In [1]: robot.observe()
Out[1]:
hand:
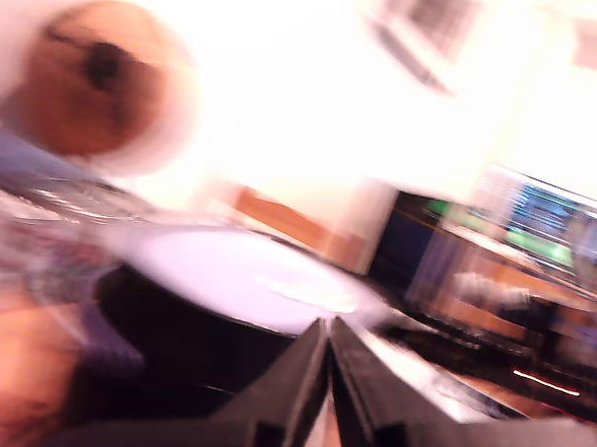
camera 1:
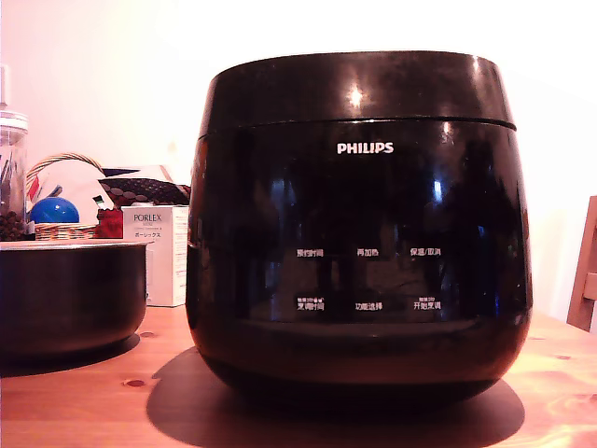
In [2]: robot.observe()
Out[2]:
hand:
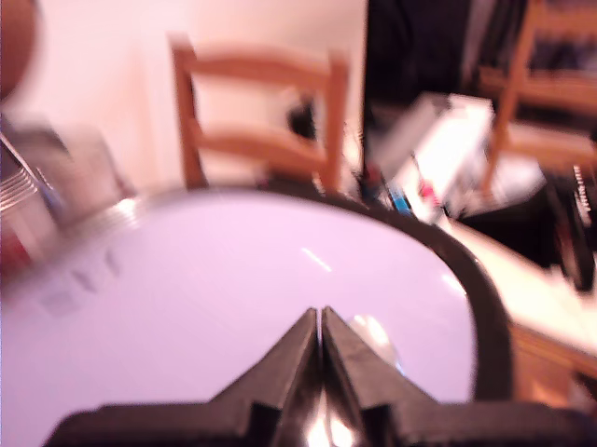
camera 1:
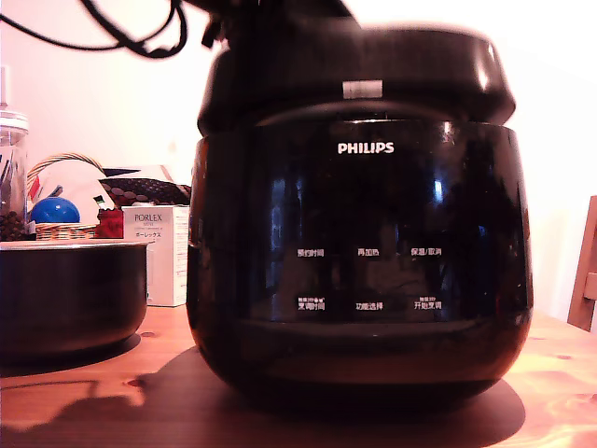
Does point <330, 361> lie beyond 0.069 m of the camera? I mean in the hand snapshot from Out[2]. yes
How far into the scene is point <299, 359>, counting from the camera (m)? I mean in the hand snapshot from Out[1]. approx. 0.103 m
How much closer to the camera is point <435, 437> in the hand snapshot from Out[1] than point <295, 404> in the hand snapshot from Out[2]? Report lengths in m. 0.031 m
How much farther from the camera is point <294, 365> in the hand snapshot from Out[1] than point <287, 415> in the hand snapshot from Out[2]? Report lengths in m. 0.023 m
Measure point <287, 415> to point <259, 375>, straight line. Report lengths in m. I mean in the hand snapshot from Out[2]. approx. 0.014 m
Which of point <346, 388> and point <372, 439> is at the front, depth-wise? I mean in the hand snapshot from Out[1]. point <372, 439>
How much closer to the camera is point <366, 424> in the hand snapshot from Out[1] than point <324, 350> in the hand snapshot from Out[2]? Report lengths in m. 0.034 m
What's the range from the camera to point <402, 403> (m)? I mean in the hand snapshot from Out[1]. approx. 0.083 m
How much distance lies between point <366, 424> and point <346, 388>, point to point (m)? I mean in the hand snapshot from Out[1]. approx. 0.017 m
